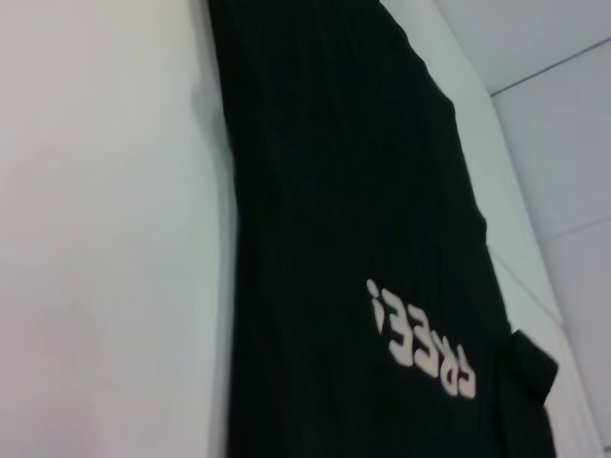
| distance from camera to the surface at (593, 243) | 1.07 m. |
| sensor-to-surface at (396, 196) distance | 0.52 m. |
| nearest to cam (the surface at (428, 396)|the surface at (74, 241)) | The surface at (74, 241). |
| camera depth of the surface at (192, 431) | 0.23 m. |
| depth at the surface at (424, 379) | 0.42 m. |
